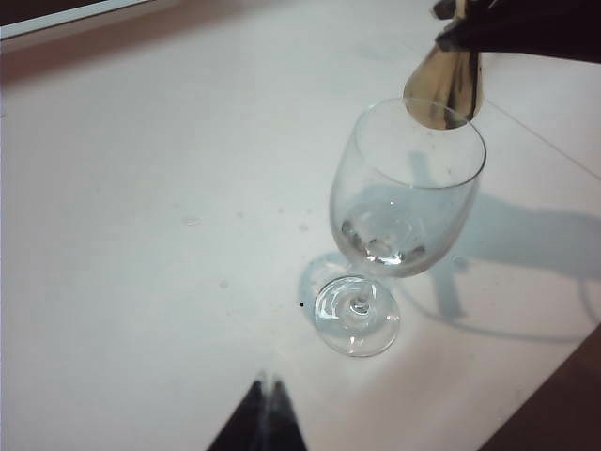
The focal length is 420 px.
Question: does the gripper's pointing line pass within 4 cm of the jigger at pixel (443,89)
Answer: No.

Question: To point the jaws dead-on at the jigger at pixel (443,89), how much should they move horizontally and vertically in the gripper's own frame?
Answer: 8.7 cm right / 2.8 cm up.

